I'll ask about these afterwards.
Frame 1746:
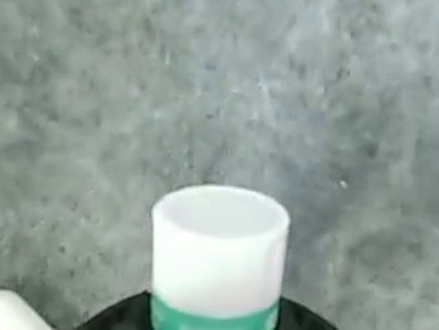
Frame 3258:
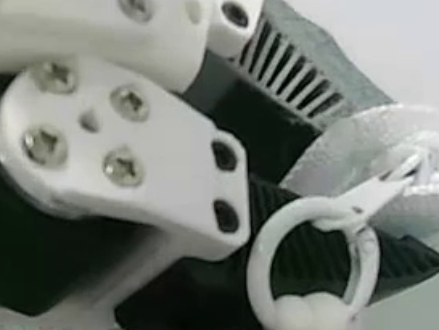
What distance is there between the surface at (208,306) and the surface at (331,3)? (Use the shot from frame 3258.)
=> ~49.8 centimetres
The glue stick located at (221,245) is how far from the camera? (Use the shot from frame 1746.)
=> ~11.2 centimetres
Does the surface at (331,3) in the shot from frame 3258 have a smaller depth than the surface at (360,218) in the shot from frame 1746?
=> no
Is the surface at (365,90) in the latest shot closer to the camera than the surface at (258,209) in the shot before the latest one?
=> no
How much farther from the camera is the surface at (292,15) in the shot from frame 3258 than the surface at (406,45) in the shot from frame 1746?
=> 45.9 centimetres
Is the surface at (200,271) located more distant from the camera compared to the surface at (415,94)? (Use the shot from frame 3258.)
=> no
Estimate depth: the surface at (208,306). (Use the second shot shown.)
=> ~13.0 centimetres
